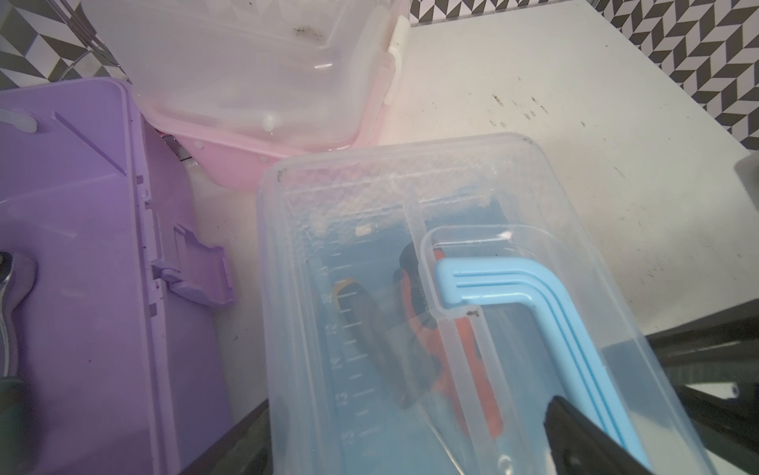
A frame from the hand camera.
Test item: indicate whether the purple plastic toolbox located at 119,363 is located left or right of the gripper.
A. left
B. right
A
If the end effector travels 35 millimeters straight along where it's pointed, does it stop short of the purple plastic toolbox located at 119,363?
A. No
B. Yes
B
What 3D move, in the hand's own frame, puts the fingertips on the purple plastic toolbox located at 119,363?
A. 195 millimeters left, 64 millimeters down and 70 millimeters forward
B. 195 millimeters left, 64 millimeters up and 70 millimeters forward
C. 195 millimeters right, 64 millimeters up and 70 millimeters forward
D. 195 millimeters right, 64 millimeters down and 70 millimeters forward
A
